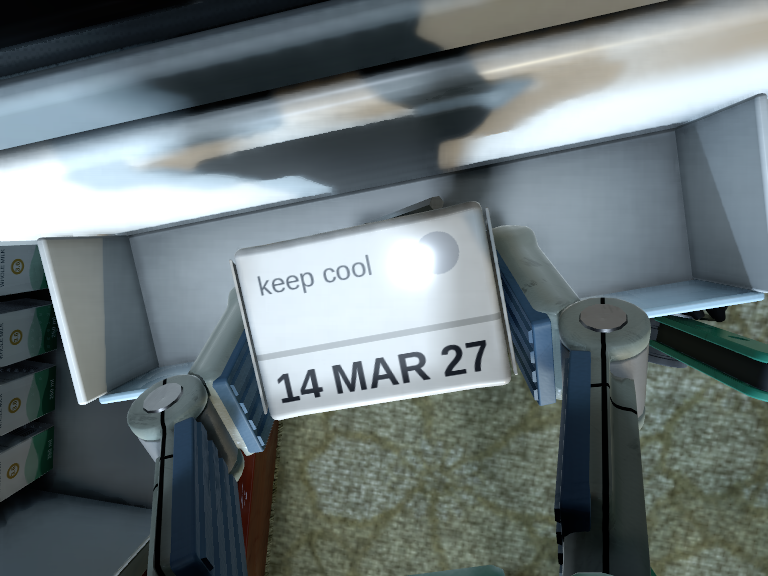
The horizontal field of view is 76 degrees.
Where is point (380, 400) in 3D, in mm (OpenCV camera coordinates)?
(-1, 24, 105)

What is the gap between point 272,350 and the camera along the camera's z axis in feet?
0.35

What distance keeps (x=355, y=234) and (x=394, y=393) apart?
0.03 metres

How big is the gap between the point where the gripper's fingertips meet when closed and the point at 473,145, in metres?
0.07

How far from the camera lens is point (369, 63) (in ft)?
0.27

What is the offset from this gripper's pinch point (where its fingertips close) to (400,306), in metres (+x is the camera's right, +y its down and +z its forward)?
(0.003, -0.001, -0.025)

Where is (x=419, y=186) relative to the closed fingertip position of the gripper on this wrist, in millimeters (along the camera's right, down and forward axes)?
(17, -54, 108)

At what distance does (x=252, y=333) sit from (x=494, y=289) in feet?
0.17

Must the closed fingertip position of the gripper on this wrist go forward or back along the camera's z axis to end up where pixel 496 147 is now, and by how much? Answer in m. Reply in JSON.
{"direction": "forward", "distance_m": 0.053}

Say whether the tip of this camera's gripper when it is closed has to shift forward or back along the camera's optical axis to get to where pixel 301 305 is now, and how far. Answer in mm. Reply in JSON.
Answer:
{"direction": "back", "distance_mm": 23}

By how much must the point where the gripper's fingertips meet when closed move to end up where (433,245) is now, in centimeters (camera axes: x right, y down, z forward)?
(1.0, -1.4, -2.8)

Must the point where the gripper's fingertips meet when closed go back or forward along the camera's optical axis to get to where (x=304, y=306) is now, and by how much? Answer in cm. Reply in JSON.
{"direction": "back", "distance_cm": 2.3}

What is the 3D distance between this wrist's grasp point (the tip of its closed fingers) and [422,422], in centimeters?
58.4

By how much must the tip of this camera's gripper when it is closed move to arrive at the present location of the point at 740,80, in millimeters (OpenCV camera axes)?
(98, -63, 9)

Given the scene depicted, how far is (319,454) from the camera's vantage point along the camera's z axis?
2.295ft

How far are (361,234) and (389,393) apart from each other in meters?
0.03

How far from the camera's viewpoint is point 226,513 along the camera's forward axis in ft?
0.28

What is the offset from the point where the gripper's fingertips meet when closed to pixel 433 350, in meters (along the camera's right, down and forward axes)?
(0.010, 0.008, -0.025)

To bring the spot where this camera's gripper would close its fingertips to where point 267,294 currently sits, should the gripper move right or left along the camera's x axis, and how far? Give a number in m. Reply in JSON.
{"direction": "left", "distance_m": 0.025}

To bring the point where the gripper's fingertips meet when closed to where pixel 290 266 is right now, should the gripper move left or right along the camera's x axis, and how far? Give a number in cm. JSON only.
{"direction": "left", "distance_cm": 2.0}
